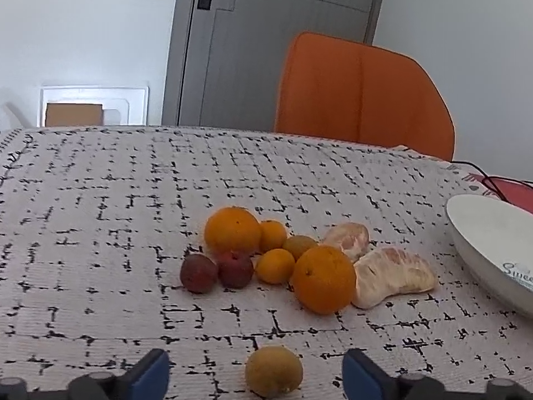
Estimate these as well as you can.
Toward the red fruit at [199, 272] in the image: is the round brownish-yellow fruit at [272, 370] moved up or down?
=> Up
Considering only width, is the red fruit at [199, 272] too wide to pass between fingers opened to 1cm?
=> Yes
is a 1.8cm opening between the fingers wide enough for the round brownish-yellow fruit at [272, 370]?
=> No
